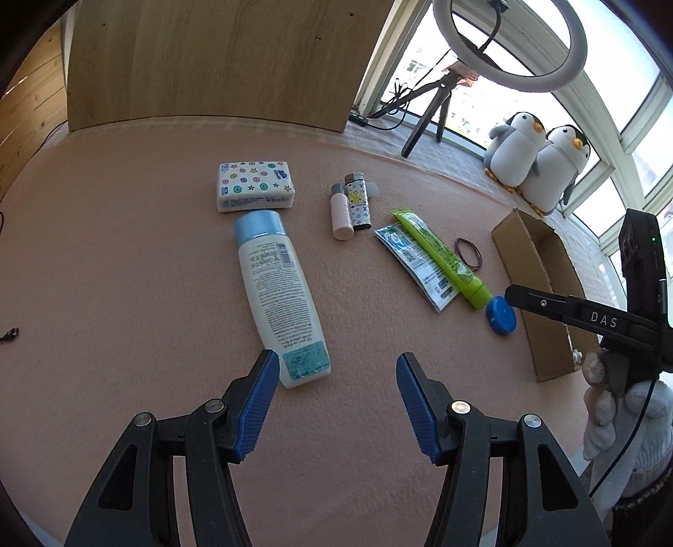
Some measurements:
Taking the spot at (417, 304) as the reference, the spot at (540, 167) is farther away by 22.1 cm.
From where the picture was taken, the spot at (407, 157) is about 40.3 cm away.
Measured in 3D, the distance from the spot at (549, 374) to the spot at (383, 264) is 26.9 cm.
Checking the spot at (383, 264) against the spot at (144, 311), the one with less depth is the spot at (144, 311).
